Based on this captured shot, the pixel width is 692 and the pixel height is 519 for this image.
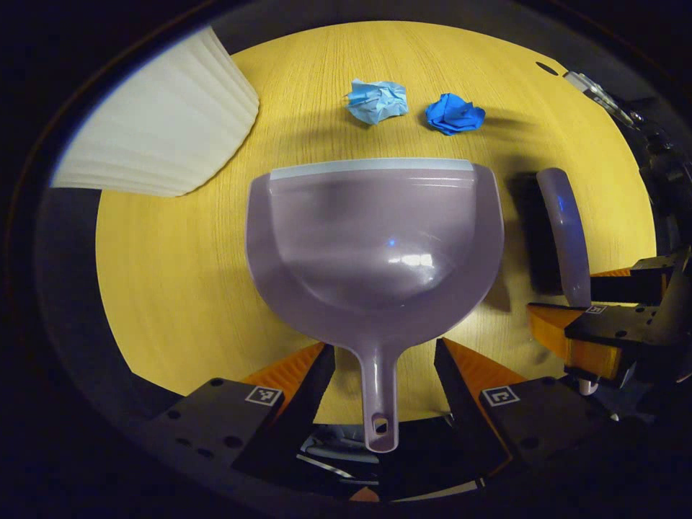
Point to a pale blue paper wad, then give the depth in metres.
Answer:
(376,101), 0.159 metres

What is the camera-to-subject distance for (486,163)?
0.586 feet

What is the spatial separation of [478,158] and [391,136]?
8.9cm

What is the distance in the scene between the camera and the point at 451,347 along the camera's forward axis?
12.1cm

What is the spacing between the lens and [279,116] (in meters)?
0.197

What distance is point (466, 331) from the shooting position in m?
0.196

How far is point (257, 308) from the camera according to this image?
213 mm

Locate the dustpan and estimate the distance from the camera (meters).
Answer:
(374, 245), 0.181 meters

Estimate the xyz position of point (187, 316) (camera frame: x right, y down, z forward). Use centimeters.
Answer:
(-19.7, 7.6, 22.6)

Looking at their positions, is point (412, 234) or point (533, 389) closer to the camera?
point (533, 389)

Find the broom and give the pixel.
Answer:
(565, 238)

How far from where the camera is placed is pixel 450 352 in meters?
0.116

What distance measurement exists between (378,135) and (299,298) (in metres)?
0.179

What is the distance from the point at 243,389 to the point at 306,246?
133mm

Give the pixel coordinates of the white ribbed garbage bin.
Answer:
[159, 140]

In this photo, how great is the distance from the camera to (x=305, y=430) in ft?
0.270

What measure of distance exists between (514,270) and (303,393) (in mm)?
218

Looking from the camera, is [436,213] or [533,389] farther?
[436,213]

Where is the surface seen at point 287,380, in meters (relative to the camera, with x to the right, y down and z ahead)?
(-0.032, 0.068, 0.099)

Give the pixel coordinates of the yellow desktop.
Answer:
(166, 274)

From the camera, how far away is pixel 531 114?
15.8cm

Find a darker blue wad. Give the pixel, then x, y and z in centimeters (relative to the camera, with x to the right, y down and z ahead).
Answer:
(455, 114), at (9.4, -15.7, 15.7)

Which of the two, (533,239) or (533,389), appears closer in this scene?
(533,389)
